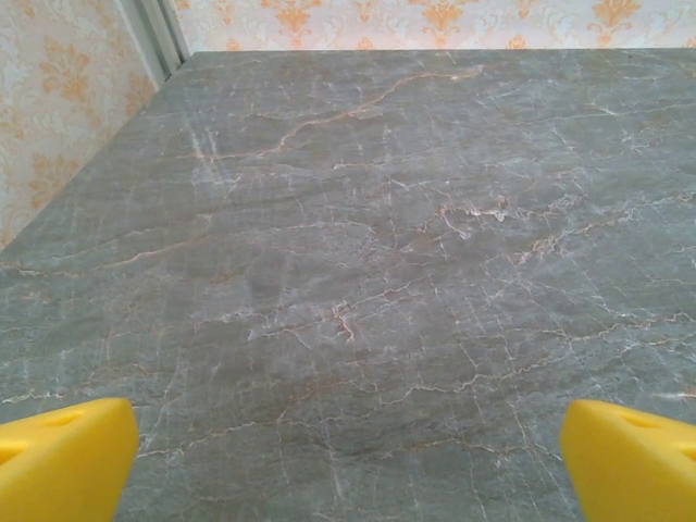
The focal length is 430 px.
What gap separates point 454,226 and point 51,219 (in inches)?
10.25

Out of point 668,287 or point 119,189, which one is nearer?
point 668,287

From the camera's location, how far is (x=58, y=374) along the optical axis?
0.664 feet

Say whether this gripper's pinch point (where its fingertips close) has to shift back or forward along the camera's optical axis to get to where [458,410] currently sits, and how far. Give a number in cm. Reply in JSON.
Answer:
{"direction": "forward", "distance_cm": 7.9}

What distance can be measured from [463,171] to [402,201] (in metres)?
0.048

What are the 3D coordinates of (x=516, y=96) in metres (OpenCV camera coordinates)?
(0.132, -0.126, 0.324)

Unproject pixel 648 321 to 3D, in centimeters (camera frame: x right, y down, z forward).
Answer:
(13.7, 2.6, 18.9)

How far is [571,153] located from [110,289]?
0.290m

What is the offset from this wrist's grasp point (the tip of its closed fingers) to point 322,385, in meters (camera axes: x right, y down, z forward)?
(-0.010, 0.019, 0.092)

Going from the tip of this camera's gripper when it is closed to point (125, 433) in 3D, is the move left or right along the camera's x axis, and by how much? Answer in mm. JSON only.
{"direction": "left", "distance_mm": 47}

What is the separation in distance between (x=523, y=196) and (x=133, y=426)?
0.231 meters

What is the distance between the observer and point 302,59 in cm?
40.6

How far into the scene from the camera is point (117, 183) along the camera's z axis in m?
0.302

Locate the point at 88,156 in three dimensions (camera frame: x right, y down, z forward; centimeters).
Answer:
(-23.6, -9.8, 39.4)

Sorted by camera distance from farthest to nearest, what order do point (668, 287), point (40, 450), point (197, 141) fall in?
point (197, 141) → point (668, 287) → point (40, 450)

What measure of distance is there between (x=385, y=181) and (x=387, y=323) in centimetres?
10.7

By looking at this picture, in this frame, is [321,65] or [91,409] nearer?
[91,409]

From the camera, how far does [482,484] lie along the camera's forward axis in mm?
154

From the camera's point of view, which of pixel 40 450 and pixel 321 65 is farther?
pixel 321 65

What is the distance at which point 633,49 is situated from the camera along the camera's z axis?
0.353 m

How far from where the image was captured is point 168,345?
207 mm

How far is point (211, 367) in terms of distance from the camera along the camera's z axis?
197 mm

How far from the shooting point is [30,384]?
0.657 ft

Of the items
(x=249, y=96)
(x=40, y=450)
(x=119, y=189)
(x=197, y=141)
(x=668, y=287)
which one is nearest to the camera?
(x=40, y=450)

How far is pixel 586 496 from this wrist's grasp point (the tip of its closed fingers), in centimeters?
5.0

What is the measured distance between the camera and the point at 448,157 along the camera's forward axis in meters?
0.282

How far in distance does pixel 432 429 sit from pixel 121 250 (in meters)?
0.203
